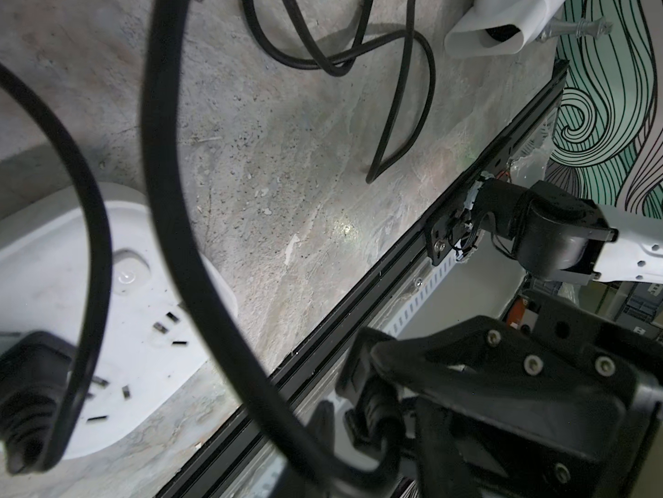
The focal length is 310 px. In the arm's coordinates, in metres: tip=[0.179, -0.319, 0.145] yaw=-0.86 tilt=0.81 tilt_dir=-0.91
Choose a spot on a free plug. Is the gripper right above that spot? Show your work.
Free plug: pixel (367, 398)
Spot straight below the gripper: (202, 245)
Offset right in the image ≈ 0.002 m
Offset up in the image ≈ -0.001 m
Image right, in the arm's axes = (cos(yaw), sin(yaw)) = (cos(-0.86), sin(-0.86)) = (0.652, -0.758)
Image up, in the arm's axes = (-sin(yaw), cos(yaw)) = (0.758, 0.652)
Move = offset right * image right + offset up * image up = 0.002 * (0.652, -0.758) + (-0.001) * (0.758, 0.652) = (0.001, -0.002) m
Target = tip + move = (0.179, -0.319) + (0.001, -0.002) = (0.180, -0.321) m
Distance to move = sqrt(0.001^2 + (-0.002)^2) = 0.002 m
Lined up (within 0.02 m)? 0.002 < 0.02, so yes
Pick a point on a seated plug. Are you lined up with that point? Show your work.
Seated plug: pixel (11, 398)
Spot straight below the gripper: (202, 245)
Offset right in the image ≈ -0.077 m
Offset up in the image ≈ 0.001 m
Image right, in the arm's axes = (cos(yaw), sin(yaw)) = (cos(-0.86), sin(-0.86)) = (0.652, -0.758)
Image up, in the arm's axes = (-sin(yaw), cos(yaw)) = (0.758, 0.652)
Move = offset right * image right + offset up * image up = -0.077 * (0.652, -0.758) + 0.001 * (0.758, 0.652) = (-0.049, 0.059) m
Target = tip + move = (0.179, -0.319) + (-0.049, 0.059) = (0.130, -0.260) m
Distance to move = sqrt((-0.049)^2 + 0.059^2) = 0.077 m
Lined up (within 0.02 m)? 0.077 >= 0.02, so no
